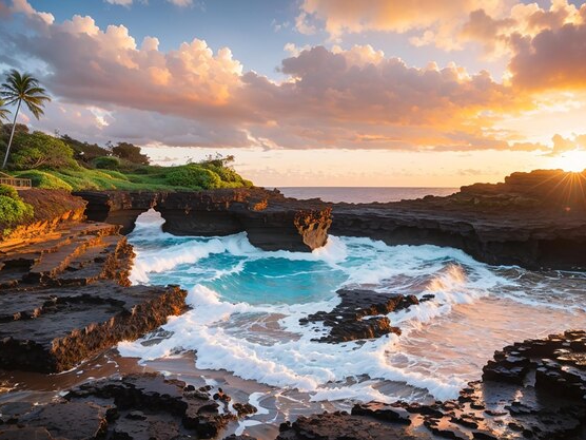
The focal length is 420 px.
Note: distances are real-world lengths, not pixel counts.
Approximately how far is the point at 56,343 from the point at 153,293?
4634mm

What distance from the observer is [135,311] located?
13.0 m

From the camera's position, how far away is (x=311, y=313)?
51.5ft

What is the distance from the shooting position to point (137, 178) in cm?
4309

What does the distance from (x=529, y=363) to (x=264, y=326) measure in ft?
26.4

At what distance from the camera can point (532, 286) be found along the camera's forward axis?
22.7 m

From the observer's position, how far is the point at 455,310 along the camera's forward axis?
17313mm

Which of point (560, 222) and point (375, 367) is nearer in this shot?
point (375, 367)

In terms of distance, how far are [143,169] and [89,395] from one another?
1810 inches

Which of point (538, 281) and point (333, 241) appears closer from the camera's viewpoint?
point (538, 281)

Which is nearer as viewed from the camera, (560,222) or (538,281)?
(538,281)

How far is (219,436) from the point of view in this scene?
7312 mm

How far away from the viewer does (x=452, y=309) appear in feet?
57.1

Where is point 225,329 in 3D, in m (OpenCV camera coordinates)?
(-2.27, 3.65, 13.90)

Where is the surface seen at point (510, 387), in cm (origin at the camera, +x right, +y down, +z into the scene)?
(467, 360, 895)

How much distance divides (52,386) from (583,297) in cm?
2235

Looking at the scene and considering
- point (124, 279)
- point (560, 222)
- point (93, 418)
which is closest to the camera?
point (93, 418)

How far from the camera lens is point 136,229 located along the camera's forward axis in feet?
118

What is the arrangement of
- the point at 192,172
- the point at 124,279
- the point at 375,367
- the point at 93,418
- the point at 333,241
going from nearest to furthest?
1. the point at 93,418
2. the point at 375,367
3. the point at 124,279
4. the point at 333,241
5. the point at 192,172

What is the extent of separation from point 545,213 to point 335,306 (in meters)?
22.8

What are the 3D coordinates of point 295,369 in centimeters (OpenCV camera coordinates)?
(7, 382, 1066)

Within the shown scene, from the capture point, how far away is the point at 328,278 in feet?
76.9

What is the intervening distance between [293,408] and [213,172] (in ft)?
122
